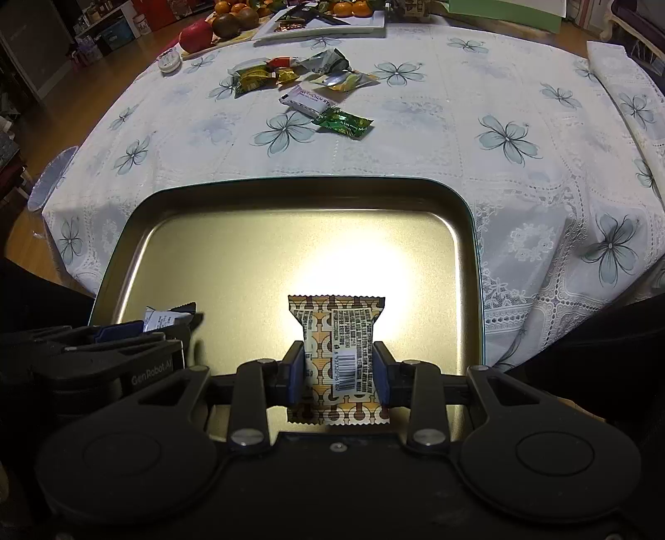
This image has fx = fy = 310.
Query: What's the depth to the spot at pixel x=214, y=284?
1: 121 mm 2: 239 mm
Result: 2
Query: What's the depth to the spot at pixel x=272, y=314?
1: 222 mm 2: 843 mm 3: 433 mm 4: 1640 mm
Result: 1
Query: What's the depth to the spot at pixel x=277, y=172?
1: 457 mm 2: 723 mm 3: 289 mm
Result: 3
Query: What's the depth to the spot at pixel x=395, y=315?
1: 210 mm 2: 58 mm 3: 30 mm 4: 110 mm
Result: 1
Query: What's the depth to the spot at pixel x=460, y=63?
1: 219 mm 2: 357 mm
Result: 2
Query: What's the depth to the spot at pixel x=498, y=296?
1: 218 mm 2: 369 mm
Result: 1
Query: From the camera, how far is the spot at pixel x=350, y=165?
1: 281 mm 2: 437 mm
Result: 1
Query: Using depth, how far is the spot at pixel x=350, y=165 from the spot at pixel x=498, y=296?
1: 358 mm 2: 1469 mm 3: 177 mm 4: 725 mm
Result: 3
